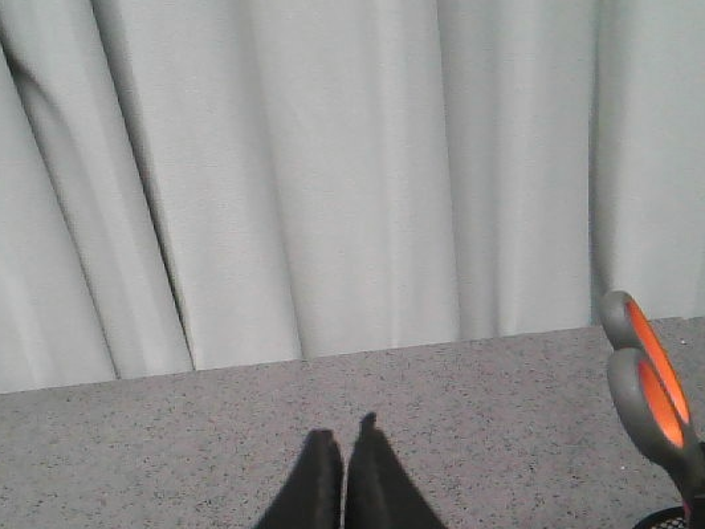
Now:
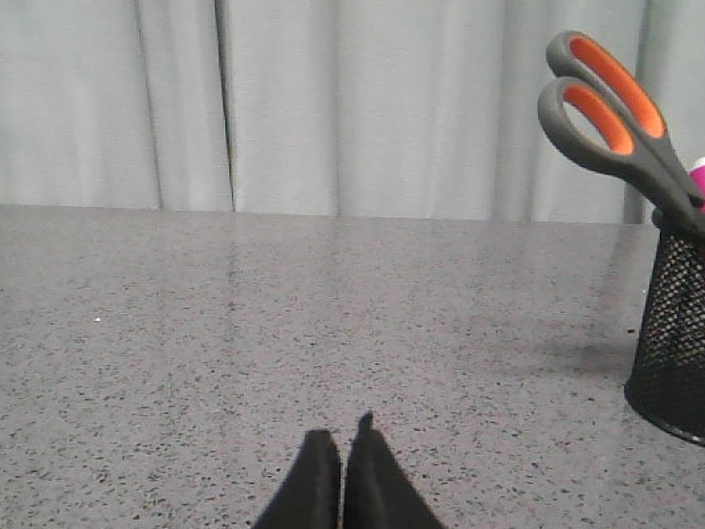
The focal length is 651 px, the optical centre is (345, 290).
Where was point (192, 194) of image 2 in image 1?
[148, 360]
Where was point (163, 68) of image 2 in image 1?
[97, 244]
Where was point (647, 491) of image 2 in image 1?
out of view
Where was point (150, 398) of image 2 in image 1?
out of view
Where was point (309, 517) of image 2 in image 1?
on the gripper
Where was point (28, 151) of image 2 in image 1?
out of view
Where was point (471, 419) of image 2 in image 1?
out of view
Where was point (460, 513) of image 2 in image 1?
out of view
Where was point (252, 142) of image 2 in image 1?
[202, 305]
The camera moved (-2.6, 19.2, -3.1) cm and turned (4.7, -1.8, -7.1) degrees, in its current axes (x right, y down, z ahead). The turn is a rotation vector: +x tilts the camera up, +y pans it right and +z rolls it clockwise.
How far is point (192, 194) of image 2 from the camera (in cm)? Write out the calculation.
Match in image 1: (148, 360)
Lens distortion: small
Corrected for the turn = (148, 360) rotated by (-4.7, 1.8, 7.1) degrees = (158, 390)
Shift in y = 390 - 194 = 196 px
Pixels from centre = 390 - 290 = 100 px
Depth = (focal length × move down - pixels from centre × move ahead) / shift = (651 × 19.2 - 100 × (-3.1)) / 196 = (12499.2 - (-310)) / 196 = 12809.2 / 196 = 65.4 cm
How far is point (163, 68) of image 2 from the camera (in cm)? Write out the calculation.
Match in image 1: (97, 244)
Lens distortion: small
Corrected for the turn = (97, 244) rotated by (-4.7, 1.8, 7.1) degrees = (125, 269)
Shift in y = 269 - 68 = 201 px
Pixels from centre = 269 - 290 = -21 px
Depth = (focal length × move down - pixels from centre × move ahead) / shift = (651 × 19.2 - (-21) × (-3.1)) / 201 = (12499.2 - 65.1) / 201 = 12434.1 / 201 = 61.9 cm
